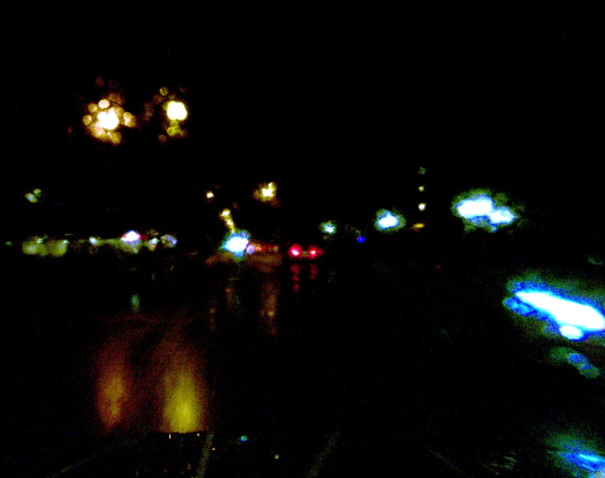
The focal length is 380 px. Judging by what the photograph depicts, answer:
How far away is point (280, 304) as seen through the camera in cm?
1043

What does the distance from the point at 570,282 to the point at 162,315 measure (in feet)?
24.0

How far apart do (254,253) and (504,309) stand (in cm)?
5209

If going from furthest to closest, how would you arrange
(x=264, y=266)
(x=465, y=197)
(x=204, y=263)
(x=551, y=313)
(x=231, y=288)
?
(x=465, y=197) → (x=204, y=263) → (x=264, y=266) → (x=231, y=288) → (x=551, y=313)

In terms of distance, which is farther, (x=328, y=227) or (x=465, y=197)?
(x=328, y=227)

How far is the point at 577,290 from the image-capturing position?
504 centimetres

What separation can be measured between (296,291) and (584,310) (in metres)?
9.51

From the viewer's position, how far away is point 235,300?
11.3 m

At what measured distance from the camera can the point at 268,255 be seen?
68837 mm

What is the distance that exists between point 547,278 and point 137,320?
7.14 m

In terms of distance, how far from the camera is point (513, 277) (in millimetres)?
5217

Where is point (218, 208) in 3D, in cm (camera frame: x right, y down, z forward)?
(-1119, -407, 4803)

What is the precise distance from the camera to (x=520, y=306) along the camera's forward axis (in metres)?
4.82

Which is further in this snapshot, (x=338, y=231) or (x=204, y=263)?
(x=338, y=231)

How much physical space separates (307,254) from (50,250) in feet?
127

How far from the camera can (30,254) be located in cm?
4155

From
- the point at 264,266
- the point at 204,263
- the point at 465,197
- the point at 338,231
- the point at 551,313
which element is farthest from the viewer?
the point at 338,231

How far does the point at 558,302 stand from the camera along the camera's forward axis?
481cm

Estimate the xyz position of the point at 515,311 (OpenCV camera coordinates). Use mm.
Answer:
(2274, 814, 4911)

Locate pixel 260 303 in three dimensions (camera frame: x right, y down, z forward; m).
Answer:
(-1.29, 1.86, 10.91)

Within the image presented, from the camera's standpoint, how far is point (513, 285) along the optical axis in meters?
5.20

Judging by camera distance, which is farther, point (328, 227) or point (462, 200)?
point (328, 227)

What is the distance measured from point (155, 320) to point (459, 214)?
6095 centimetres
